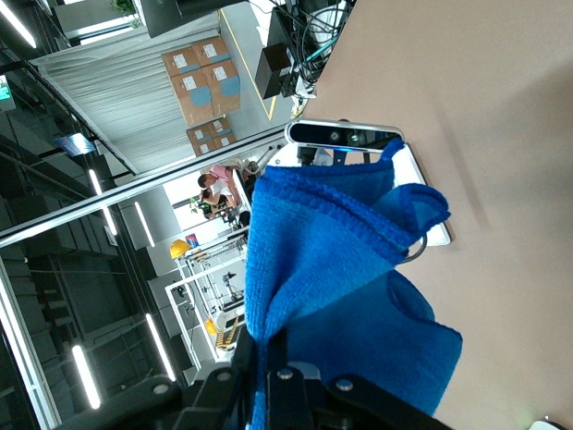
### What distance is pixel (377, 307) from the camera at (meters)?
0.162 meters.

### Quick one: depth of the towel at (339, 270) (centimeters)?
14.3 centimeters.

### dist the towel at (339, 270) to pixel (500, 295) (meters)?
0.679 meters.

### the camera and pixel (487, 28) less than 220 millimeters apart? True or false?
False.

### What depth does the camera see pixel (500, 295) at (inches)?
26.8 inches.

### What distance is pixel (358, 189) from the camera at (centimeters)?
15.5 centimeters.

